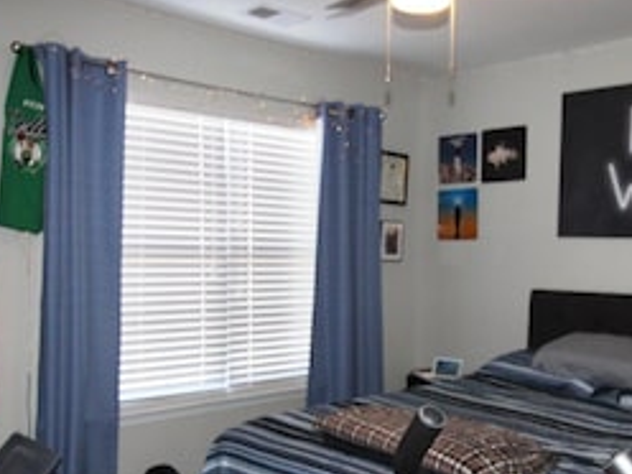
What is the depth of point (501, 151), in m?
4.629
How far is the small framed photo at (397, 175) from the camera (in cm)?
488.3
